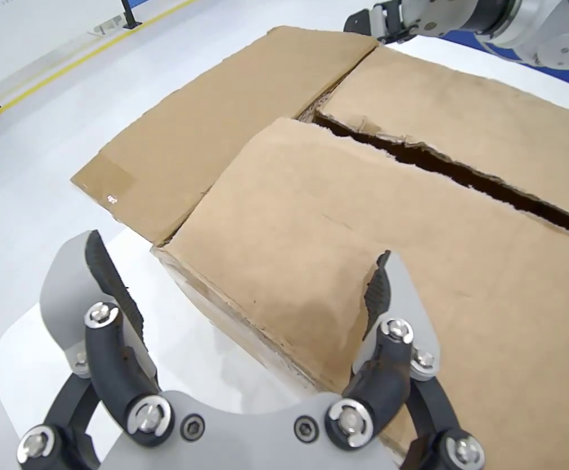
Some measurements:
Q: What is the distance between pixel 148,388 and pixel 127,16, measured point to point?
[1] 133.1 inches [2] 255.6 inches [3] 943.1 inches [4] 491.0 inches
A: 1
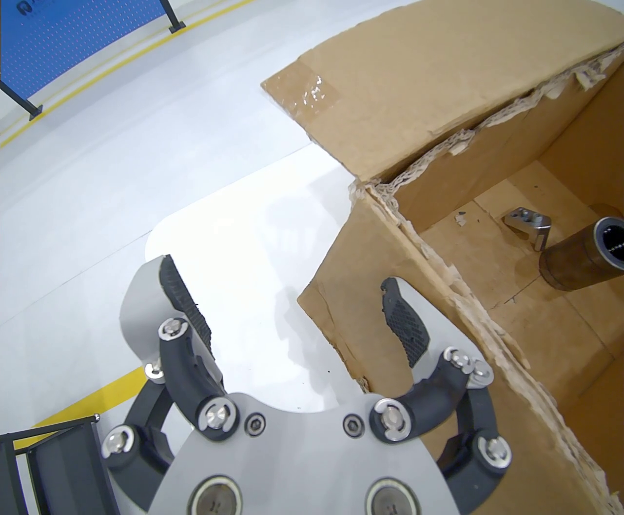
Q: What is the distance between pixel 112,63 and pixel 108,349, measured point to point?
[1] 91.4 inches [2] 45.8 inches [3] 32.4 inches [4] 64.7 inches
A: 1
